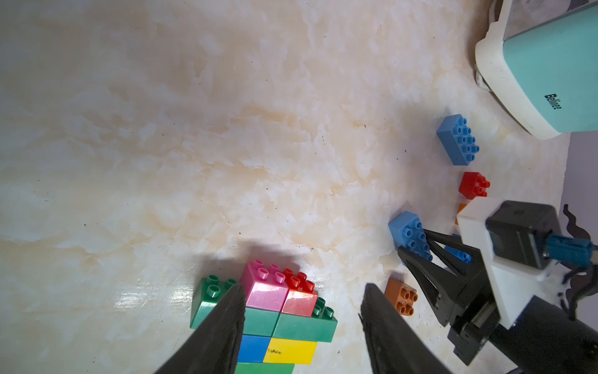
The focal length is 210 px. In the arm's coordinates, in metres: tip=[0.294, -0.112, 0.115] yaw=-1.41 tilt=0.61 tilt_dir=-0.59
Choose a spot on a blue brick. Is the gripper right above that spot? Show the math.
Blue brick: at (453, 133)
Where the gripper would land: (251, 235)
Gap right in the image ≈ 0.263 m
Gap up in the image ≈ 0.100 m
Image right, in the arm's axes = (cos(yaw), sin(yaw)) = (cos(-1.41), sin(-1.41)) = (0.160, -0.987)
Image up, in the arm's axes = (-sin(yaw), cos(yaw)) = (0.987, 0.160)
Move = gap right × image right + gap up × image up = 0.263 × (0.160, -0.987) + 0.100 × (0.987, 0.160) = (0.141, -0.244) m
New position = tip + move = (0.294, -0.112) + (0.141, -0.244) = (0.435, -0.356) m
Distance to move = √(0.141² + (-0.244)²) = 0.282 m
Lined up (within 0.02 m)? 0.282 ≥ 0.02, so no
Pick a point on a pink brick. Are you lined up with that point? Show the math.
Pink brick: at (266, 289)
Where the gripper would land: (251, 235)
Gap right in the image ≈ 0.004 m
Gap up in the image ≈ -0.031 m
Image right, in the arm's axes = (cos(yaw), sin(yaw)) = (cos(-1.41), sin(-1.41)) = (0.160, -0.987)
Image up, in the arm's axes = (-sin(yaw), cos(yaw)) = (0.987, 0.160)
Move = gap right × image right + gap up × image up = 0.004 × (0.160, -0.987) + (-0.031) × (0.987, 0.160) = (-0.030, -0.009) m
New position = tip + move = (0.294, -0.112) + (-0.030, -0.009) = (0.264, -0.121) m
Distance to move = √((-0.030)² + (-0.009)²) = 0.031 m
Lined up (within 0.02 m)? 0.031 ≥ 0.02, so no
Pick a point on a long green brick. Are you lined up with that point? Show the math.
Long green brick: at (296, 328)
Where the gripper would land: (251, 235)
Gap right in the image ≈ 0.029 m
Gap up in the image ≈ -0.070 m
Image right, in the arm's axes = (cos(yaw), sin(yaw)) = (cos(-1.41), sin(-1.41)) = (0.160, -0.987)
Image up, in the arm's axes = (-sin(yaw), cos(yaw)) = (0.987, 0.160)
Move = gap right × image right + gap up × image up = 0.029 × (0.160, -0.987) + (-0.070) × (0.987, 0.160) = (-0.064, -0.040) m
New position = tip + move = (0.294, -0.112) + (-0.064, -0.040) = (0.230, -0.152) m
Distance to move = √((-0.064)² + (-0.040)²) = 0.075 m
Lined up (within 0.02 m)? 0.075 ≥ 0.02, so no
